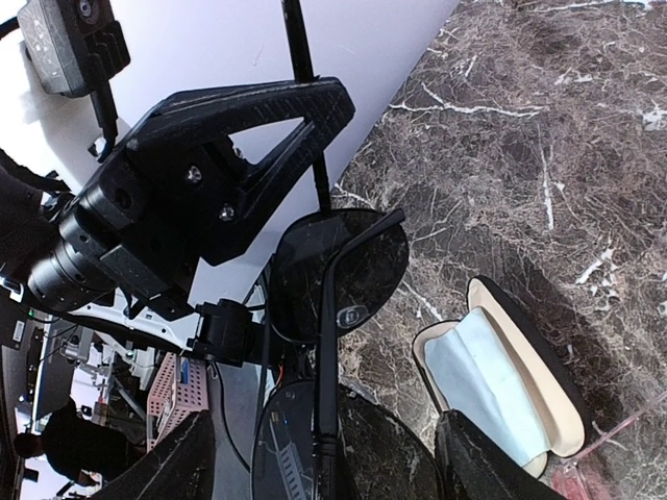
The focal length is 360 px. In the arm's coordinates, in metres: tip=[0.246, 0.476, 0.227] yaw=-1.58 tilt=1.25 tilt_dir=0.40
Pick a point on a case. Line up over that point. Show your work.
Case: pixel (557, 398)
Where the gripper would land: (547, 426)
Offset right in the image ≈ 0.018 m
Offset up in the image ≈ 0.015 m
Image right, in the arm's axes = (cos(yaw), sin(yaw)) = (cos(-1.58), sin(-1.58)) = (-0.009, -1.000)
Image up, in the arm's axes = (-sin(yaw), cos(yaw)) = (1.000, -0.009)
Move = offset right × image right + offset up × image up = 0.018 × (-0.009, -1.000) + 0.015 × (1.000, -0.009) = (0.015, -0.018) m
Target = tip + move = (0.246, 0.476) + (0.015, -0.018) = (0.261, 0.458) m
Length of the move = √(0.015² + (-0.018)²) = 0.023 m
Lined up before moving (within 0.02 m)? 0.023 ≥ 0.02, so no
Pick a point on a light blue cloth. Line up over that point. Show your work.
Light blue cloth: pixel (469, 364)
Where the gripper would land: (547, 426)
Offset right in the image ≈ -0.058 m
Offset up in the image ≈ 0.067 m
Image right, in the arm's axes = (cos(yaw), sin(yaw)) = (cos(-1.58), sin(-1.58)) = (-0.009, -1.000)
Image up, in the arm's axes = (-sin(yaw), cos(yaw)) = (1.000, -0.009)
Move = offset right × image right + offset up × image up = -0.058 × (-0.009, -1.000) + 0.067 × (1.000, -0.009) = (0.068, 0.057) m
Target = tip + move = (0.246, 0.476) + (0.068, 0.057) = (0.314, 0.533) m
Length of the move = √(0.068² + 0.057²) = 0.089 m
Lined up before moving (within 0.02 m)? 0.089 ≥ 0.02, so no
